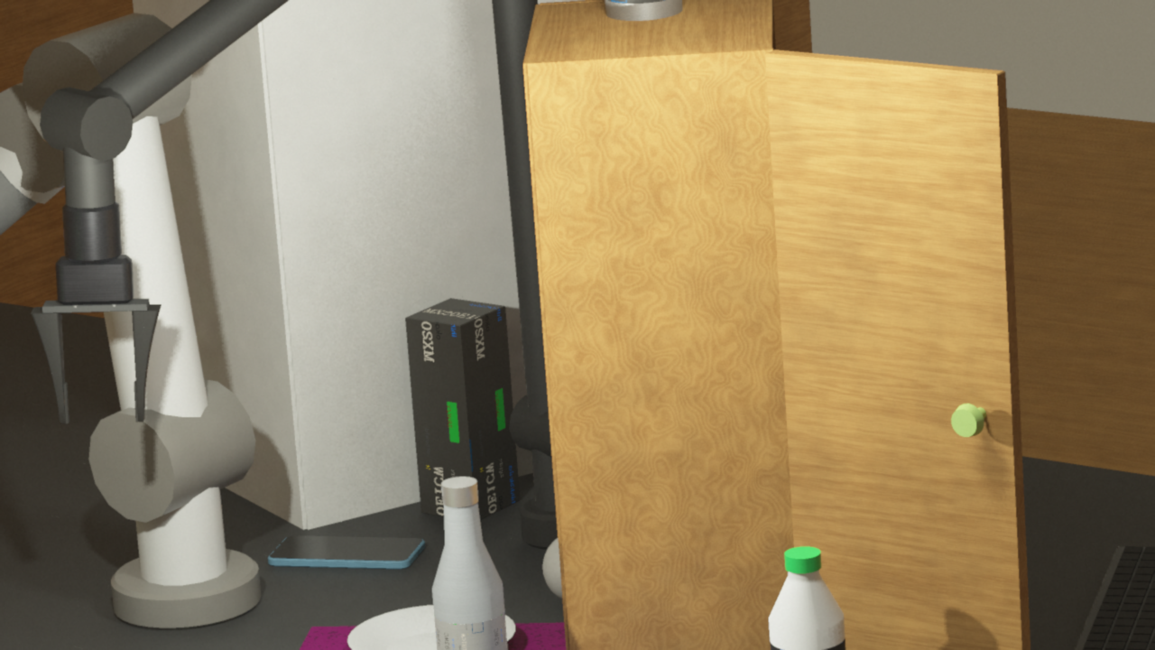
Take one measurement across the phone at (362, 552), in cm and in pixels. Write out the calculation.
Actual span ≈ 14.4 cm
Endpoints: (274, 550), (419, 554)
Span in pixels = √((419 - 274)² + (554 - 550)²) = 145 px
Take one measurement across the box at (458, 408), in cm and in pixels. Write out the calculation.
Actual span ≈ 9.8 cm
Endpoints: (414, 412), (513, 405)
Span in pixels = √((513 - 414)² + (412 - 405)²) = 99 px
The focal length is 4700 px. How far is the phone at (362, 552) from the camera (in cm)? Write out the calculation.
Depth = focal length × actual span / span in pixels = 4700 × 14.4 / 145 = 466.8 cm
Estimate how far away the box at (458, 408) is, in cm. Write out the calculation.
Depth = focal length × actual span / span in pixels = 4700 × 9.8 / 99 = 465.3 cm
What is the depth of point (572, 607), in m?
4.048
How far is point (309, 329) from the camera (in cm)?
455.2
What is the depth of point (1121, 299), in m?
7.889
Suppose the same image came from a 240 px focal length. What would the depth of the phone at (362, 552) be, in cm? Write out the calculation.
Depth = focal length × actual span / span in pixels = 240 × 14.4 / 145 = 23.8 cm
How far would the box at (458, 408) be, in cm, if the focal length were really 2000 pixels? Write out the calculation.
Depth = focal length × actual span / span in pixels = 2000 × 9.8 / 99 = 198.0 cm
